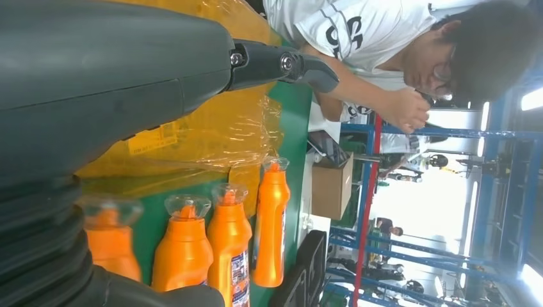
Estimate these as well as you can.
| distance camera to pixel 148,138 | 34.5 cm. |
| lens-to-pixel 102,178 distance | 29.3 cm. |
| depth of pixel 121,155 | 31.2 cm. |
